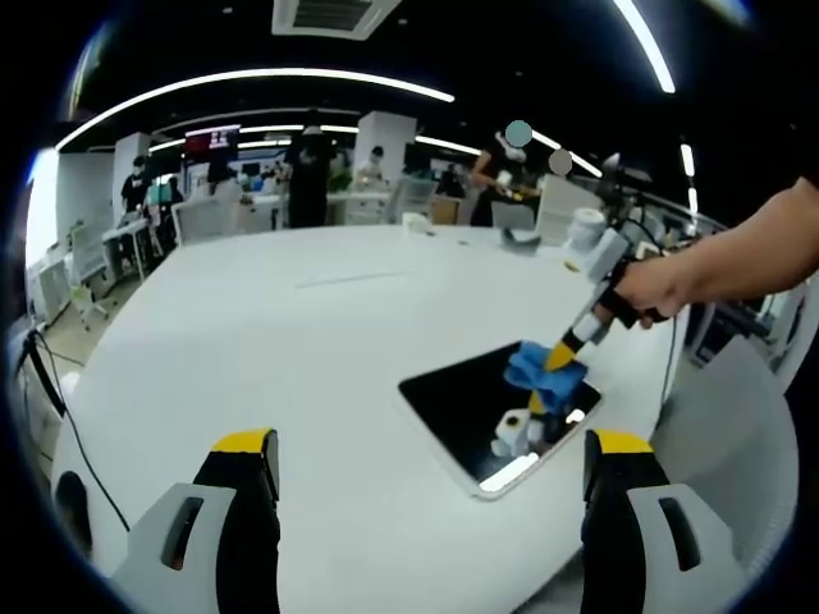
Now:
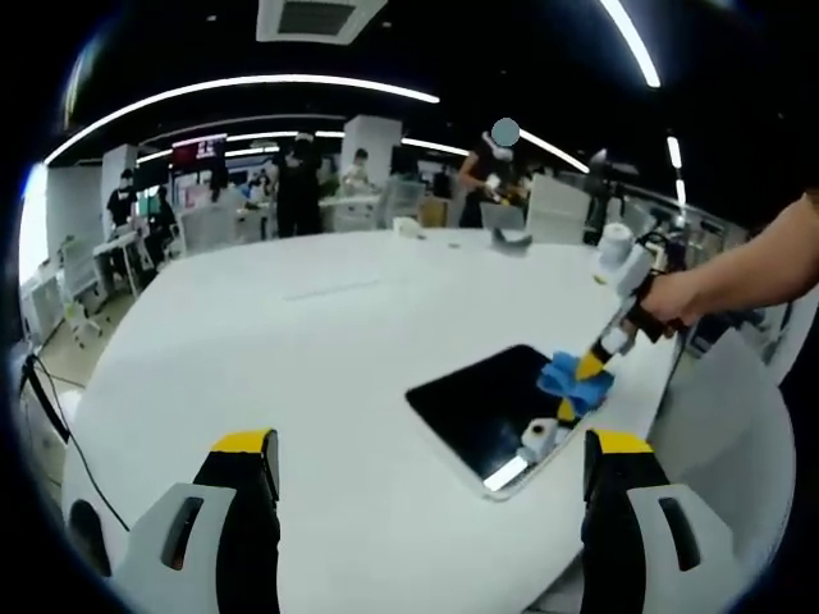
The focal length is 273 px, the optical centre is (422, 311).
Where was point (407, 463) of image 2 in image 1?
[396, 455]
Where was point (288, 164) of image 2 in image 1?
[301, 157]
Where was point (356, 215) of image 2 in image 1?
[367, 210]
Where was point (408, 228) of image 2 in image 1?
[417, 224]
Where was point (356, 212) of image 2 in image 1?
[367, 208]
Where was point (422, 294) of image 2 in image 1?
[427, 289]
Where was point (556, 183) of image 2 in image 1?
[567, 185]
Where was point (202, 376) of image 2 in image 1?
[200, 359]
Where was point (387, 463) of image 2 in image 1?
[375, 454]
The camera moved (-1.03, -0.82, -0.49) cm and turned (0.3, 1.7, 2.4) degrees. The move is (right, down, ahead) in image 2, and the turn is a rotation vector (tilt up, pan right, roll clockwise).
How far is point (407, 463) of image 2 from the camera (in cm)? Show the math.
In image 1: (396, 455)
Lens distortion: too large to triangulate
Depth ≈ 22.0 cm
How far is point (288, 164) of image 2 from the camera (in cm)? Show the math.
In image 1: (301, 157)
Lens distortion: too large to triangulate
Depth ≈ 192.1 cm
